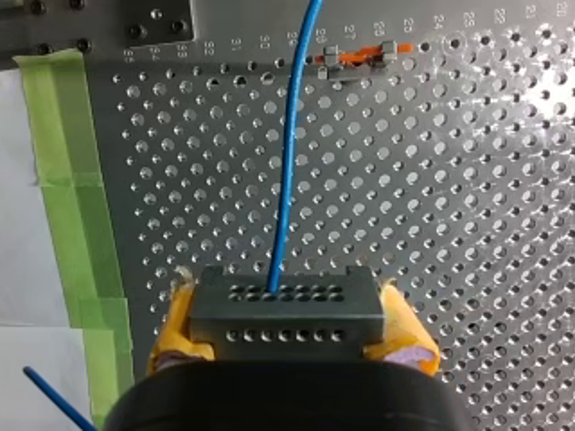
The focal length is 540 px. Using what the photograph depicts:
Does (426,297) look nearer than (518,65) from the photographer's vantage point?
No

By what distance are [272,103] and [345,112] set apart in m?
0.054

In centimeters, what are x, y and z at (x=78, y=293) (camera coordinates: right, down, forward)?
(-17.1, 6.4, 43.9)

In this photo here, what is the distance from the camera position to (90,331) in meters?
0.446

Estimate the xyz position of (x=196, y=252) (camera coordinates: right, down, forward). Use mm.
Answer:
(-71, 29, 423)

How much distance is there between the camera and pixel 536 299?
16.18 inches

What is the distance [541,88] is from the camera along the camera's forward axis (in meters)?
0.380

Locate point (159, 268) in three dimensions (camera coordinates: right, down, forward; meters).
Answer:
(-0.103, 0.042, 0.430)

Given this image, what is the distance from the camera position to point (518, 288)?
1.360 ft

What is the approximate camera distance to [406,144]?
394 millimetres

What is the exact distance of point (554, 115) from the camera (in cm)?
38.3

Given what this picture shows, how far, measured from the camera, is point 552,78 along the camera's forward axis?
1.239 ft

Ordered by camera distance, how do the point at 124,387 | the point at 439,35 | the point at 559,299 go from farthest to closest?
the point at 124,387 → the point at 559,299 → the point at 439,35

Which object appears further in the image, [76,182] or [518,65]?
[76,182]

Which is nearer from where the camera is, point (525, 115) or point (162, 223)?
point (525, 115)

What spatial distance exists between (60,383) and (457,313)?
1.104 feet

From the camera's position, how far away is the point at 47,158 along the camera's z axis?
417 mm

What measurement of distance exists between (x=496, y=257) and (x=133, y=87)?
29.8 cm

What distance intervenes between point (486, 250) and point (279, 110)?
18.5cm

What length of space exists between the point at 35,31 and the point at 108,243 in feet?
0.541

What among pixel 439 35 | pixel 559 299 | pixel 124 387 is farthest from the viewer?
pixel 124 387

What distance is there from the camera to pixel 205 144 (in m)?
0.405

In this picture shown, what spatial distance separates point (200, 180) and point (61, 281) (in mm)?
145
